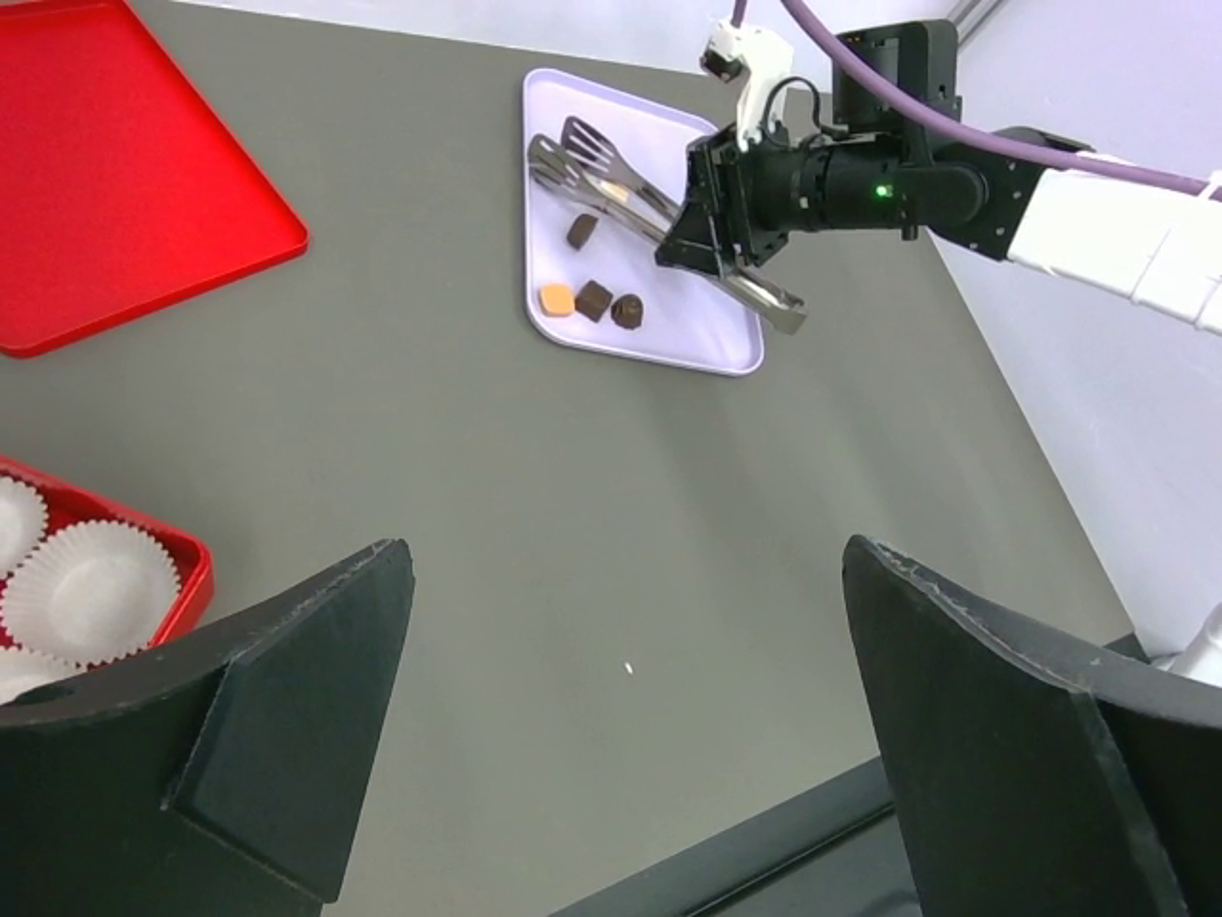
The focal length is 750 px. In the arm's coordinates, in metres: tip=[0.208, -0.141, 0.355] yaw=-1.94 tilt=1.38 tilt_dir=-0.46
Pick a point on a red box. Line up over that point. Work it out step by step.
Red box: pixel (69, 505)
Spot straight below the gripper: (383, 751)
Error right in the picture ≈ -0.181 m
Error up in the picture ≈ 0.105 m
Picture right, in the arm's axes = (cos(yaw), sin(yaw)) = (cos(-1.94), sin(-1.94)) = (-0.361, -0.933)
Picture up, in the arm's axes = (-sin(yaw), cos(yaw)) = (0.933, -0.361)
Move = error right × picture right + error up × picture up = -0.181 × (-0.361, -0.933) + 0.105 × (0.933, -0.361) = (0.163, 0.131) m
New position = tip + move = (0.208, -0.141) + (0.163, 0.131) = (0.371, -0.010) m
Length of the move = √(0.163² + 0.131²) = 0.209 m
Lined up before moving (within 0.02 m)? 0.209 ≥ 0.02, so no
